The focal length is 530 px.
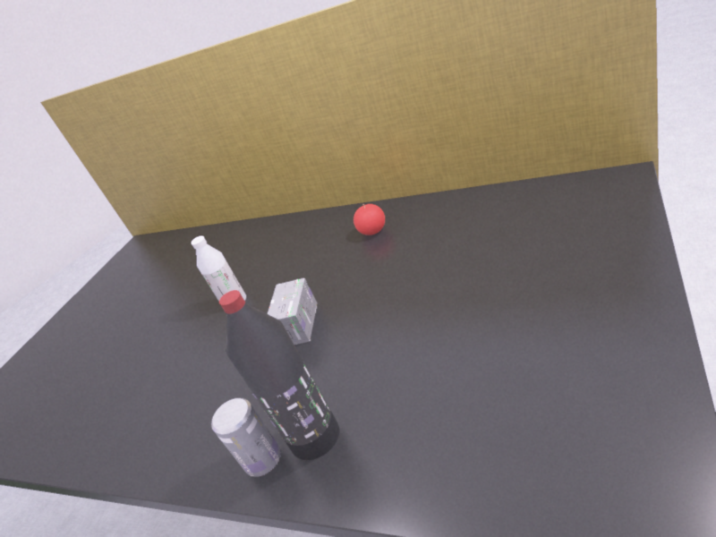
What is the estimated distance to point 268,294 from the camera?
1270mm

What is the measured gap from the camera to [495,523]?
671 millimetres

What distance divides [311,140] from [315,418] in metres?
0.827

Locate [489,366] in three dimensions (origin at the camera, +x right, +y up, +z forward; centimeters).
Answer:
(21.7, -16.2, 87.4)

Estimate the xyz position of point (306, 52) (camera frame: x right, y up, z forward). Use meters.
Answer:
(-0.122, 0.512, 1.254)

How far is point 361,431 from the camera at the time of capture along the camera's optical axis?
2.804 feet

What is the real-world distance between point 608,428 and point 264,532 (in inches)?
45.51

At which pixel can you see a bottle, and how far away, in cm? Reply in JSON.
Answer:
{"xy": [278, 379], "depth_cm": 74.3}

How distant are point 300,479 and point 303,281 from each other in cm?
42.7

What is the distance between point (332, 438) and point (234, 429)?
0.159m

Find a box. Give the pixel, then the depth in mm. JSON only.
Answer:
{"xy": [294, 309], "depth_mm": 1053}

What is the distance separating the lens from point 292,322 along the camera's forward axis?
3.441 ft

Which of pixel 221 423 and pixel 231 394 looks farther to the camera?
pixel 231 394

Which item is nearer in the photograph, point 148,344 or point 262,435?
point 262,435

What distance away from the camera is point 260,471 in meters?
0.839

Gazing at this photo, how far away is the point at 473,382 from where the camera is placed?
859 mm

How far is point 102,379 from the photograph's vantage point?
1.215 m

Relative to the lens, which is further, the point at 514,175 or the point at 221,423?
the point at 514,175

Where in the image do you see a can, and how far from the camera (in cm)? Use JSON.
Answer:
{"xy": [246, 437], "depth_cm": 79.8}

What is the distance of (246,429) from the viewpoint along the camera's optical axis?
794 millimetres
